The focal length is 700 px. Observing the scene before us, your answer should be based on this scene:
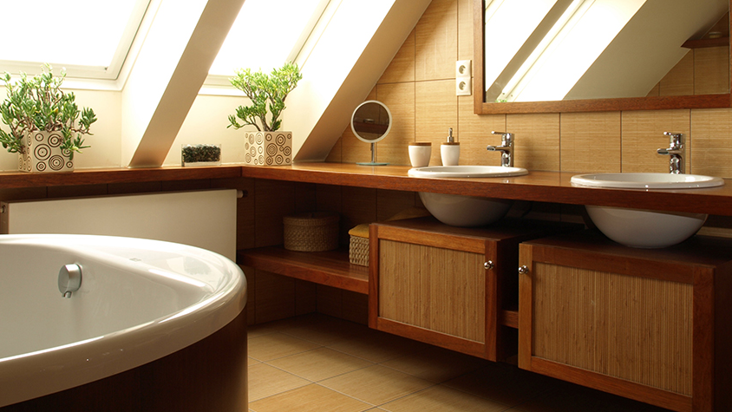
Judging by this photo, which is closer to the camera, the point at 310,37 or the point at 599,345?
the point at 599,345

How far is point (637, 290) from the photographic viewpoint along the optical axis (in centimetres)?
188

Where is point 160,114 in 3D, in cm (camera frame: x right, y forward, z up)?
(-88, 298, 39)

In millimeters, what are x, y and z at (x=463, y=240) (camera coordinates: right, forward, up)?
(326, 2323, -116)

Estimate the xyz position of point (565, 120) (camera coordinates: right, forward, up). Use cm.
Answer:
(77, 267, 33)

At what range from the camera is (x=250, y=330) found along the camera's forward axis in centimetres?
347

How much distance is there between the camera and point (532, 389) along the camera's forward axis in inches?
104

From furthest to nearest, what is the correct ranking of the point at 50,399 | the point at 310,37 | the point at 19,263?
the point at 310,37 → the point at 19,263 → the point at 50,399

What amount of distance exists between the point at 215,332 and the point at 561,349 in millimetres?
1167

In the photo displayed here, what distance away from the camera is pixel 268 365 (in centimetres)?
294

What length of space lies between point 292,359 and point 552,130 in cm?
145

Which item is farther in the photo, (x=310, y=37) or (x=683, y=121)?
(x=310, y=37)

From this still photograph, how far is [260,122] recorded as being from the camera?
3695 mm

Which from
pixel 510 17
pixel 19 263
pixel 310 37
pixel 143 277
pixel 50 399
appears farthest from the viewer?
pixel 310 37

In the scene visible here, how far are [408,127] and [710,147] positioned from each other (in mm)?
1397

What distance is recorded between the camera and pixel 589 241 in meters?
2.15

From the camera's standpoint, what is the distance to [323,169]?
3.05 m

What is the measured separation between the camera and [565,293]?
205 centimetres

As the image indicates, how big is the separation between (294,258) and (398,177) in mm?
973

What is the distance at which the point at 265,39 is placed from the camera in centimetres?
361

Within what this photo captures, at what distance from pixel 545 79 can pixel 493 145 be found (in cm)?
35

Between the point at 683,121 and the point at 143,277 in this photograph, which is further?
the point at 683,121

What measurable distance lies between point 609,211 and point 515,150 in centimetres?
88
